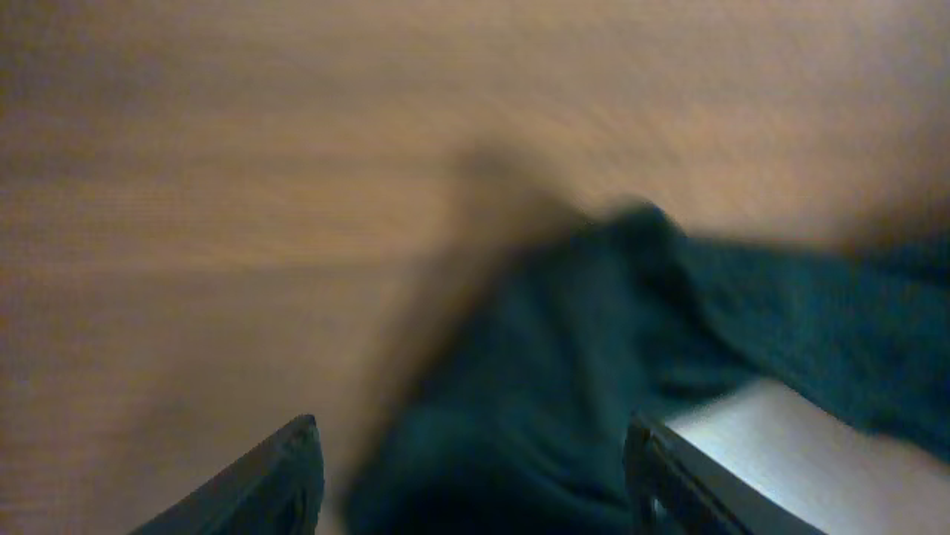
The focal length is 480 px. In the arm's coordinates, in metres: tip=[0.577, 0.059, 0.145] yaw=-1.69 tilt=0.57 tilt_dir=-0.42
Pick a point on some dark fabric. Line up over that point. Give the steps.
Dark fabric: at (641, 317)
Where the gripper would land: (417, 360)
Error right in the image ≈ 0.121 m
Error up in the image ≈ 0.023 m
Image right, in the arm's axes = (cos(yaw), sin(yaw)) = (cos(-1.69), sin(-1.69)) = (-0.119, -0.993)
Image up, in the arm's axes = (-sin(yaw), cos(yaw)) = (0.993, -0.119)
Move = error right × image right + error up × image up = 0.121 × (-0.119, -0.993) + 0.023 × (0.993, -0.119) = (0.008, -0.123) m
New position = tip + move = (0.577, 0.059) + (0.008, -0.123) = (0.585, -0.064) m
Distance to move = √(0.008² + (-0.123)²) = 0.123 m
Lined up to begin with (within 0.02 m)? 0.123 ≥ 0.02, so no
